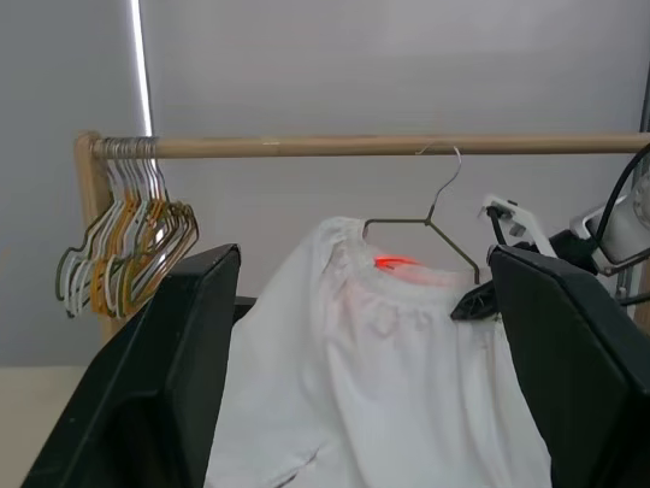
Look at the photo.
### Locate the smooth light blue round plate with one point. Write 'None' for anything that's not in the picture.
None

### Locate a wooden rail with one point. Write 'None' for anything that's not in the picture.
column 379, row 145

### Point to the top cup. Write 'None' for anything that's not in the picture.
None

